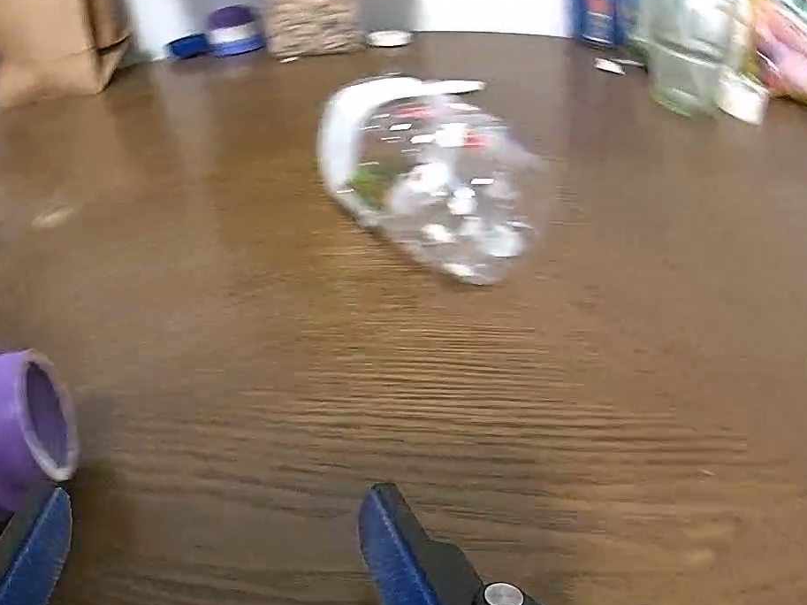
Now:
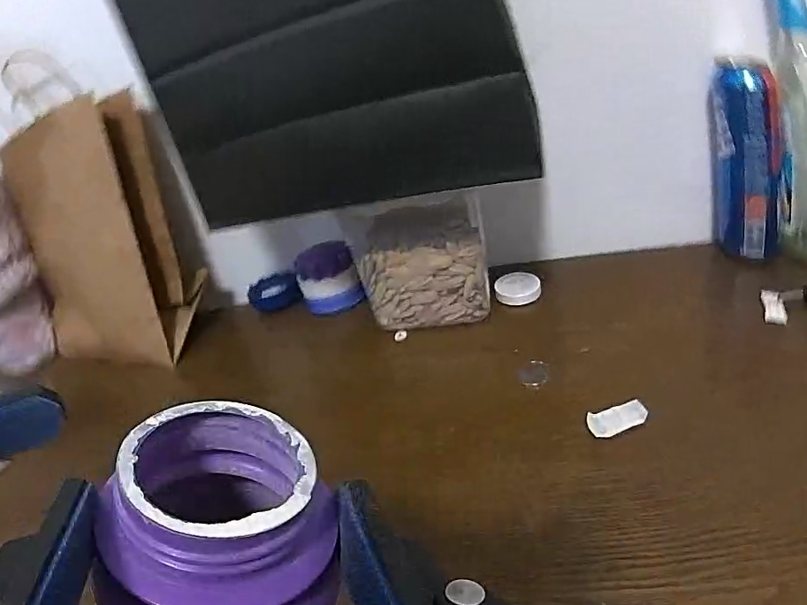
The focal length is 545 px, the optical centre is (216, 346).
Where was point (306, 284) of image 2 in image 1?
[214, 34]
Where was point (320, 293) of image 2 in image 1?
[225, 38]
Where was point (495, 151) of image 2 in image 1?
out of view
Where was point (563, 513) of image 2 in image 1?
hidden
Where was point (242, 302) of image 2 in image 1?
[159, 57]
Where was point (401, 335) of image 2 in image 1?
[292, 59]
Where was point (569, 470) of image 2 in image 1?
hidden
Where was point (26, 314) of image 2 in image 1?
out of view
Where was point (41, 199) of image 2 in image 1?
out of view
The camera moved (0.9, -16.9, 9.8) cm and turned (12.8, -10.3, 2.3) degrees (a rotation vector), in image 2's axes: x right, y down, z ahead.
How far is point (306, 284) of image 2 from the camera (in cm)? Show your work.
In image 1: (214, 34)
Lens distortion: too large to triangulate
Depth by eye: about 49.5 cm
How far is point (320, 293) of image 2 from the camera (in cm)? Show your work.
In image 1: (225, 38)
Lens distortion: too large to triangulate
Depth by eye: about 48.9 cm
